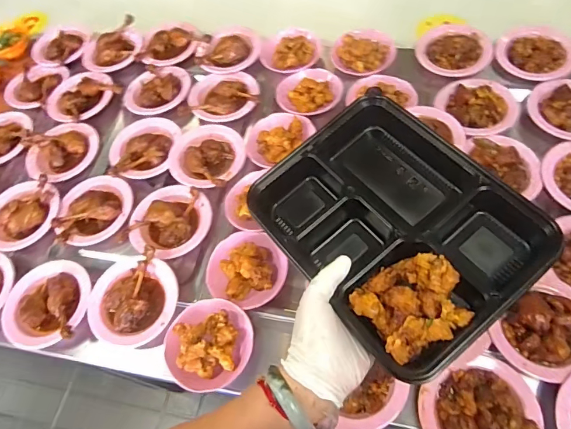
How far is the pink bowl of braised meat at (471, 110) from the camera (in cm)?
81.3
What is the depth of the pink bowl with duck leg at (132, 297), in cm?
69.9
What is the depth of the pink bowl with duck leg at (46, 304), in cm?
71.5
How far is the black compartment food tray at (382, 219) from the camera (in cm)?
45.2
